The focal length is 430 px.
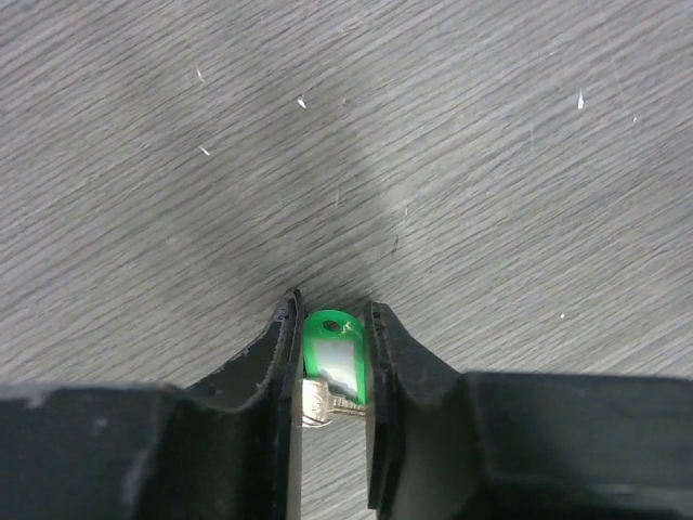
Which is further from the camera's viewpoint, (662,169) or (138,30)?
(662,169)

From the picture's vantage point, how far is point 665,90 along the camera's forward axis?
146 mm

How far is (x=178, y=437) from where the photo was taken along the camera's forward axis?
0.122 feet

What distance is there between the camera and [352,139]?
0.460 feet

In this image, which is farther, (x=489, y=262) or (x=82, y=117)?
(x=489, y=262)

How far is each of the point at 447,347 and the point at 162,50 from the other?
14.0 cm

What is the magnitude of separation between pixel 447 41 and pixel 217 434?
0.135 m

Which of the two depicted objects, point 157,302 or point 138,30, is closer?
point 138,30

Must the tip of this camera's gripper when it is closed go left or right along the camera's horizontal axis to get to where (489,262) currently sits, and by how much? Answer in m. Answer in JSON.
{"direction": "right", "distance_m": 0.055}

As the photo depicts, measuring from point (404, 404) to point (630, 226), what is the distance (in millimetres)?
134

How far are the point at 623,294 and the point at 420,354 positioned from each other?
0.114 m

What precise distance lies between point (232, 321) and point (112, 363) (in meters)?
0.046

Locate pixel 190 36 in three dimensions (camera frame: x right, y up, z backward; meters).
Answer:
(-0.048, 0.069, -0.129)

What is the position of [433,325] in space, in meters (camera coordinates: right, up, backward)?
(0.032, -0.024, -0.159)

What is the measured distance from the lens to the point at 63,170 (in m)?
0.135

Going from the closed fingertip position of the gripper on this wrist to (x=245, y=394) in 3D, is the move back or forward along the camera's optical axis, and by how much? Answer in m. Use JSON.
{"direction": "back", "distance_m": 0.078}

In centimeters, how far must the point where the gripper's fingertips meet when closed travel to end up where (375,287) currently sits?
1.7

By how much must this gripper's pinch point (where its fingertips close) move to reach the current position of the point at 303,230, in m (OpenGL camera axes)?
(-0.012, 0.029, 0.003)

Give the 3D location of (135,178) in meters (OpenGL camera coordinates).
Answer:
(-0.069, 0.027, -0.137)

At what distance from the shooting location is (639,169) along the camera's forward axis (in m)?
0.152

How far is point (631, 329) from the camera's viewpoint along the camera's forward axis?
0.168 metres

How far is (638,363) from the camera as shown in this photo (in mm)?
172

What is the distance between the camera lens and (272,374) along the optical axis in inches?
3.27

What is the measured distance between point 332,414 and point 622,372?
11.9 centimetres

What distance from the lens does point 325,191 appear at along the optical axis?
0.472 ft
